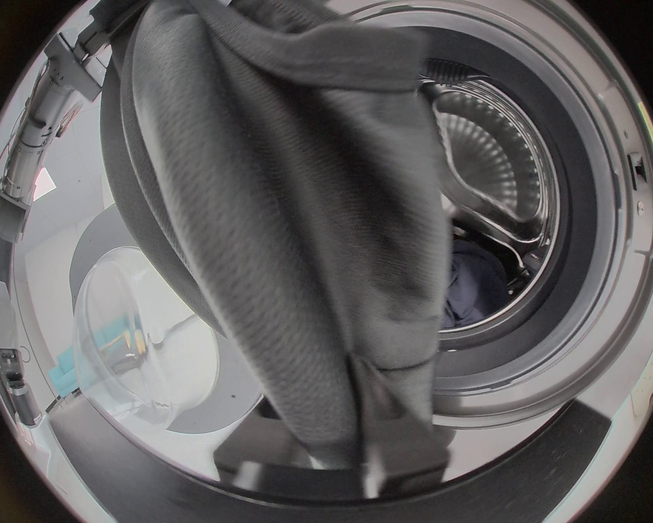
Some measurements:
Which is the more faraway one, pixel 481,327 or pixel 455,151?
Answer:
Pixel 455,151
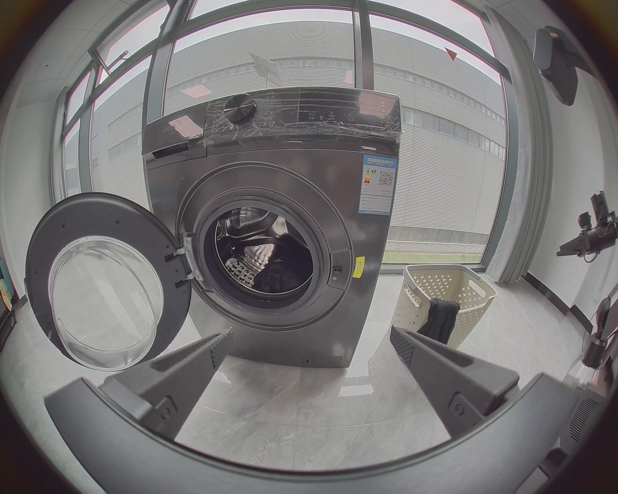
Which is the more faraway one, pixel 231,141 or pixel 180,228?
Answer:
Pixel 180,228
